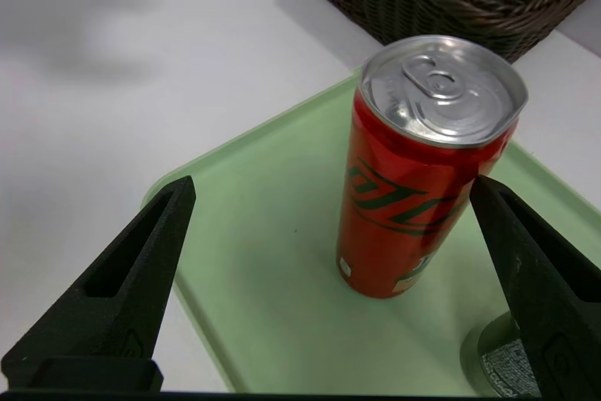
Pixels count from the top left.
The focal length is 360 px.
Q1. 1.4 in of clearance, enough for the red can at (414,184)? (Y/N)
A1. N.

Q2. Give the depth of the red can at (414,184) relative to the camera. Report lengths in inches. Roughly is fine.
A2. 5

